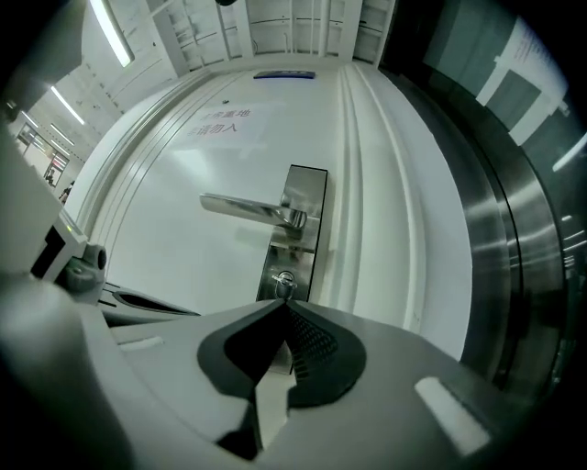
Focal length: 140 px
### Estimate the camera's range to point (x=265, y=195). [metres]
Around 0.227 metres.

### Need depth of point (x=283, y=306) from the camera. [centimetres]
9.8 centimetres, roughly.

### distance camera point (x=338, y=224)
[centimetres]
It's 17.8 centimetres away.

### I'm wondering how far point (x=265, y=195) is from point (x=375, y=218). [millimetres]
Looks like 171 millimetres.

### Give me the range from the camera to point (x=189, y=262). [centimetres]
About 19.6 centimetres.

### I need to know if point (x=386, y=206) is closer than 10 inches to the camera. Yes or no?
yes

